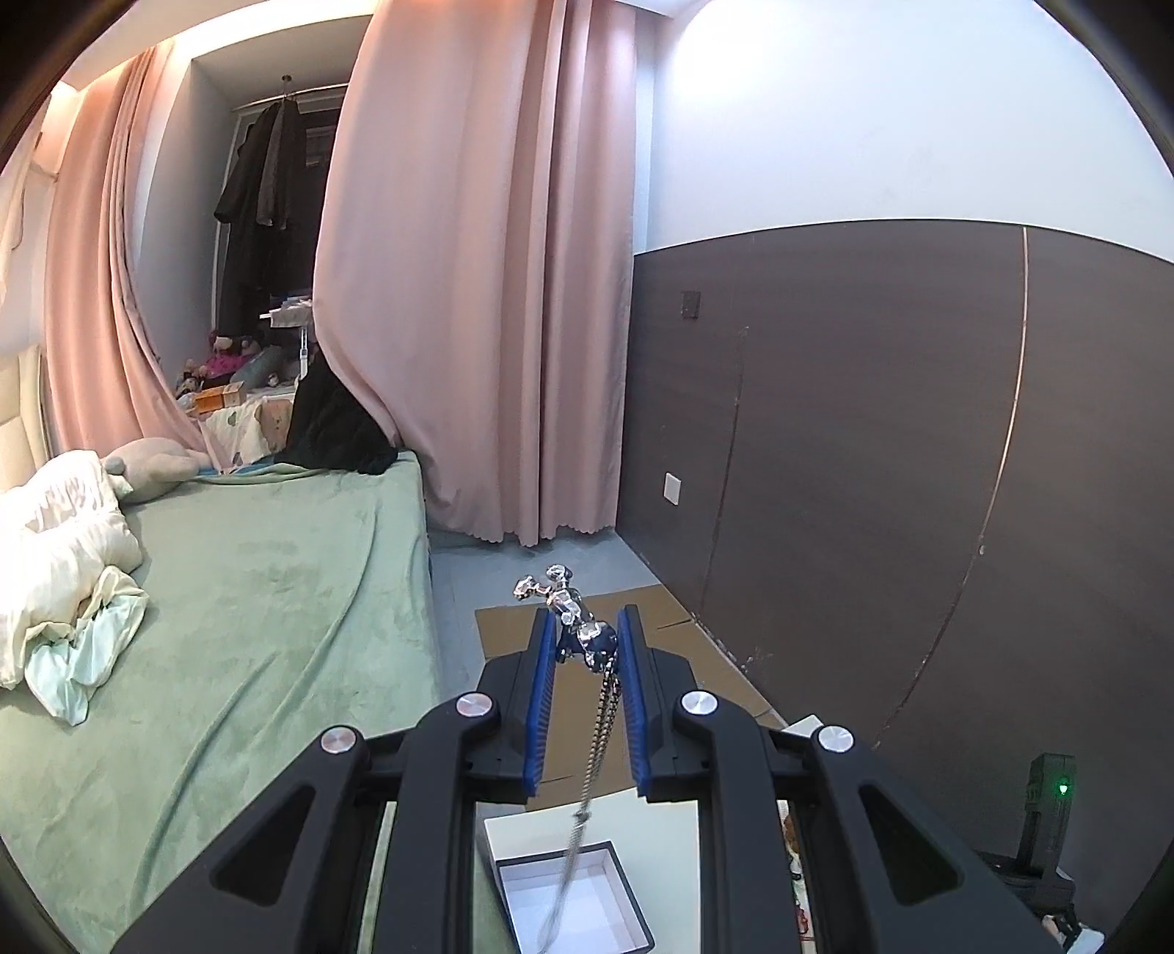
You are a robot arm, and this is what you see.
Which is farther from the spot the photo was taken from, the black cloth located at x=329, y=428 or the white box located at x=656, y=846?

The farther one is the black cloth.

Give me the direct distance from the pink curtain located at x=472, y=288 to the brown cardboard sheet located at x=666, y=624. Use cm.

Roughly 130.7 centimeters in a straight line.

